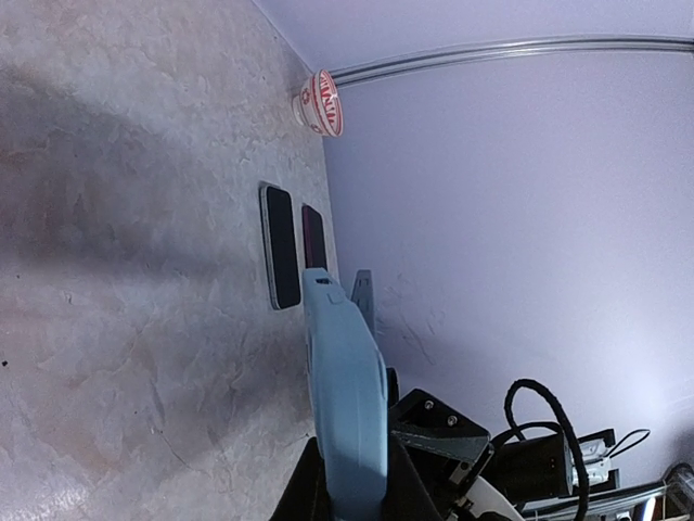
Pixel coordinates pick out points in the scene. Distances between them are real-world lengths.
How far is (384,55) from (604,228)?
0.575 meters

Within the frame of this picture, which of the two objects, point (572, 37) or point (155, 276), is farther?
point (572, 37)

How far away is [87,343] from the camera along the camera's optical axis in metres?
0.186

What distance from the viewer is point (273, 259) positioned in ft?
1.422

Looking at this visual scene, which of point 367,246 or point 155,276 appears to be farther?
point 367,246

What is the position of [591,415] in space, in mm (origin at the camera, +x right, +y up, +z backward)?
(505, -319, -641)

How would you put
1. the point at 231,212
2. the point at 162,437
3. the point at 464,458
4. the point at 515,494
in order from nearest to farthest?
the point at 464,458 < the point at 162,437 < the point at 515,494 < the point at 231,212

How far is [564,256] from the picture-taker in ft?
2.197

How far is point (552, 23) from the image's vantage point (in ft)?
1.955

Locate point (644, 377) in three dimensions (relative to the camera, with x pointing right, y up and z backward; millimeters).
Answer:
(623, -243, -611)

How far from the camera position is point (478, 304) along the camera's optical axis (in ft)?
2.342

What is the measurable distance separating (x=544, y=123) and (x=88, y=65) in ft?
2.530

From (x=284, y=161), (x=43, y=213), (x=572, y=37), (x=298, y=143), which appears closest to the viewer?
(x=43, y=213)

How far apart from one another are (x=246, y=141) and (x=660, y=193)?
0.798 meters

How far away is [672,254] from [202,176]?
86.0 cm

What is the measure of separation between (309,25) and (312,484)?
0.695m

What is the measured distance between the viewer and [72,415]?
163 mm

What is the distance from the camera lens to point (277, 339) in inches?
16.96

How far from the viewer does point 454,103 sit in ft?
2.397

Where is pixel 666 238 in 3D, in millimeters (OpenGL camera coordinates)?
(663, 48, -605)

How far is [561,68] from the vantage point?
669 mm

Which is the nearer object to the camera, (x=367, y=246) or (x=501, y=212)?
(x=501, y=212)

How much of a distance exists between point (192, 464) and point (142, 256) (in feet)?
0.530
